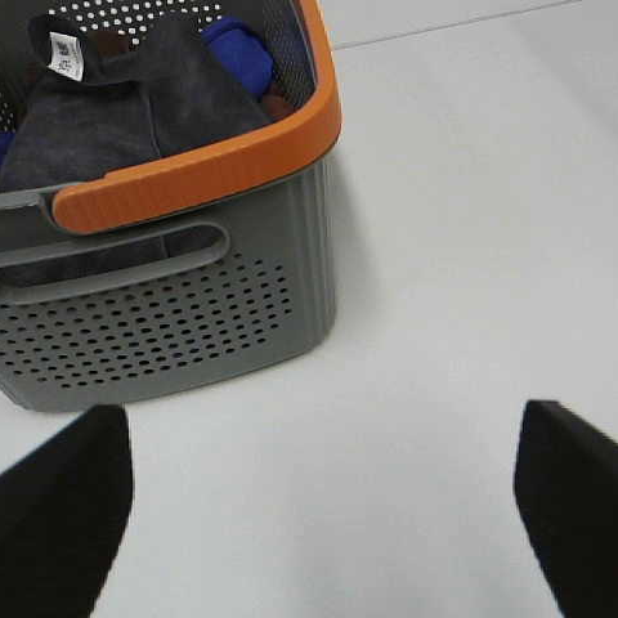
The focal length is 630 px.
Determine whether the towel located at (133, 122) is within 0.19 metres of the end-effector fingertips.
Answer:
no
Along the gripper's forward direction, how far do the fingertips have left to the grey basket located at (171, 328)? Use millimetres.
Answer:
236
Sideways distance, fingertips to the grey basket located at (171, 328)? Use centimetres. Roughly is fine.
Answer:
8 left
